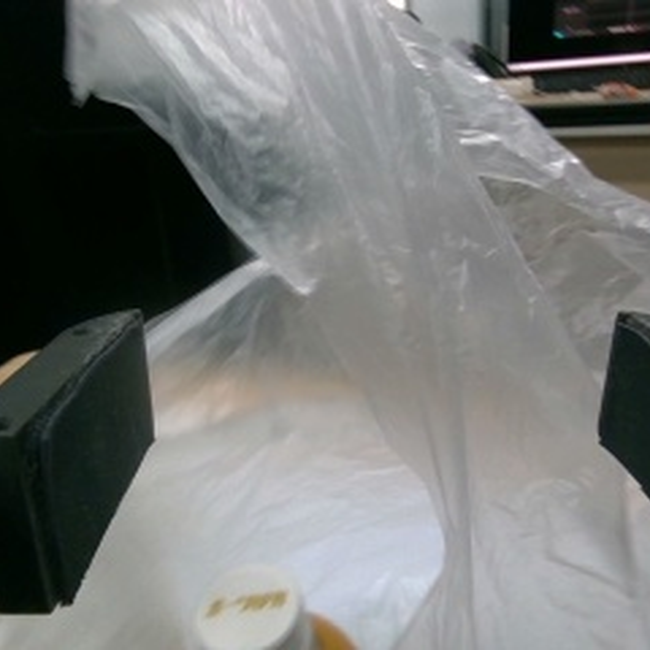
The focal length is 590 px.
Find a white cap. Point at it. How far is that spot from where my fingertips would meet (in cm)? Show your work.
Where the fingertips would meet: pixel (389, 358), depth ≈ 11.2 cm
White cap: pixel (253, 610), depth ≈ 15.3 cm
Ahead = object depth - fingertip depth = 15.3 - 11.2 = 4.1 cm
Right of the fingertips ≈ -3.2 cm
Down from the fingertips ≈ 6.8 cm
Total distance = √(ahead² + right² + down²) = √(4.1² + (-3.2)² + 6.8²) = 8.6 cm
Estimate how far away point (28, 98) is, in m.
1.353
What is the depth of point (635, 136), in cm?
130.8
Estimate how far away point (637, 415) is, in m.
0.098
